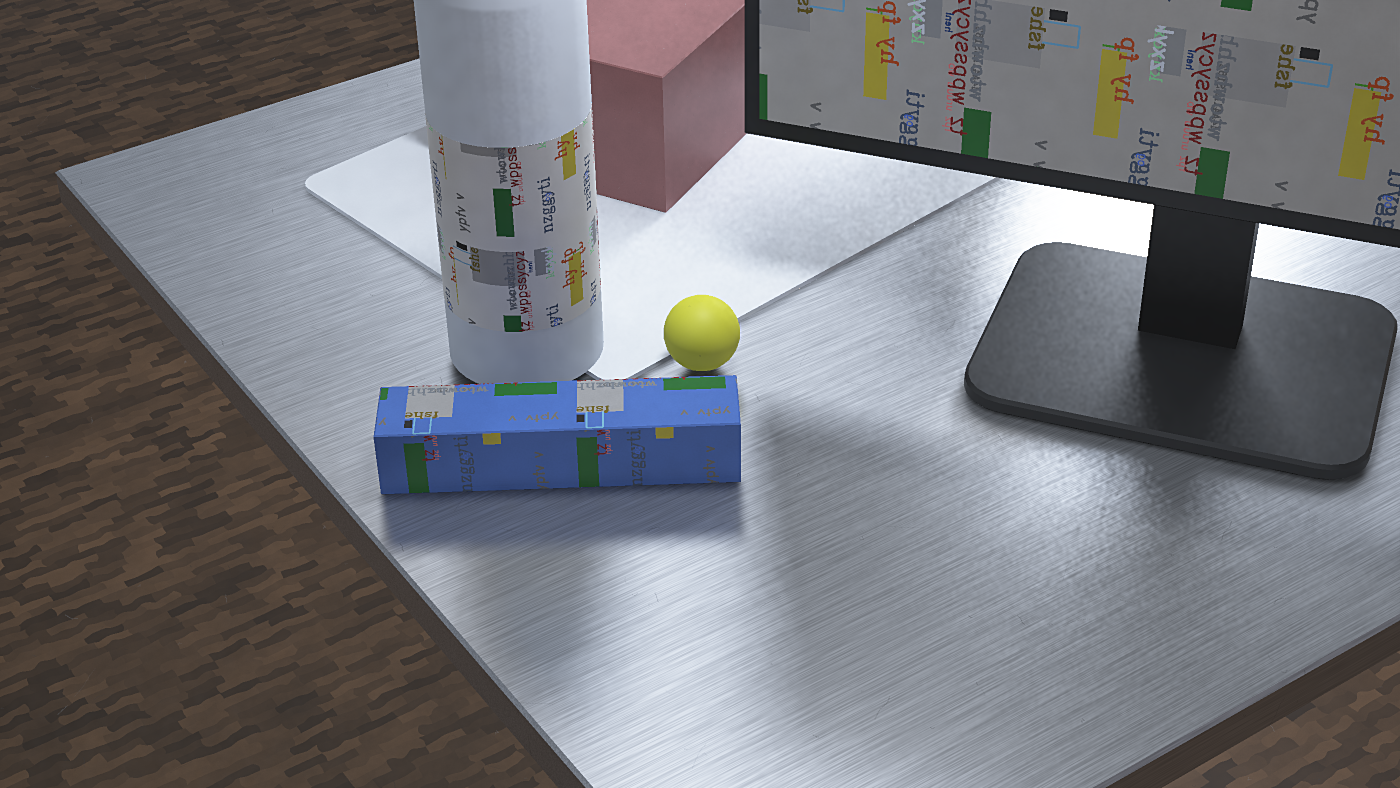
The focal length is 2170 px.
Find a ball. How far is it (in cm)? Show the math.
Pixel: (701, 332)
Edge pixels: (663, 332), (739, 332)
Apparent size = 739 - 663 = 76 px
True size ≈ 4.2 cm
Distance = focal length × true size / apparent size = 2170 × 4.2 / 76 = 119.9 cm
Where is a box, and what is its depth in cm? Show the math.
Pixel: (558, 434)
Edge pixels: (374, 440), (740, 428)
Apparent size = √((740 - 374)² + (440 - 428)²) = 366 px
True size ≈ 18.8 cm
Distance = focal length × true size / apparent size = 2170 × 18.8 / 366 = 111.5 cm
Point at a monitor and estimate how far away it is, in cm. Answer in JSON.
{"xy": [1163, 137], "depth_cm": 114.3}
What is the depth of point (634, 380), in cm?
114.8
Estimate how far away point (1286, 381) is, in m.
1.19
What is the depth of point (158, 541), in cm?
228.0
